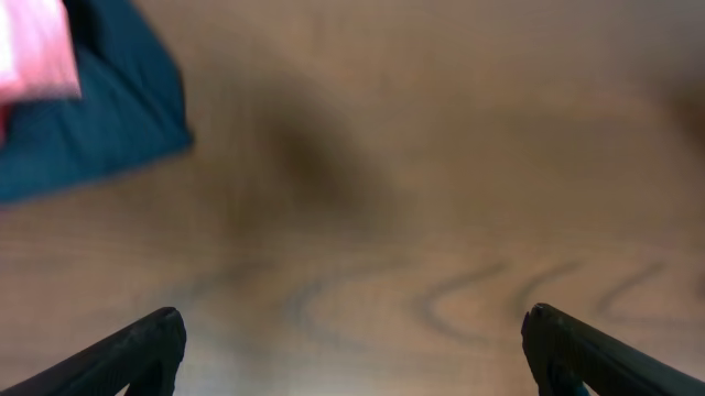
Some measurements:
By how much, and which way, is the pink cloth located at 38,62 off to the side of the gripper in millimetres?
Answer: Left by 181 mm.
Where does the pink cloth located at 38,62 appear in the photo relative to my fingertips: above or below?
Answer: Above.
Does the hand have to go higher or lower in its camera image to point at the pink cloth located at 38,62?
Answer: Up.
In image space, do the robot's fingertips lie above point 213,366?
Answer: Yes.
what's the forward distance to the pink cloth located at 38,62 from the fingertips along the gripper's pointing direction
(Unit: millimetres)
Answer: Around 145 mm.
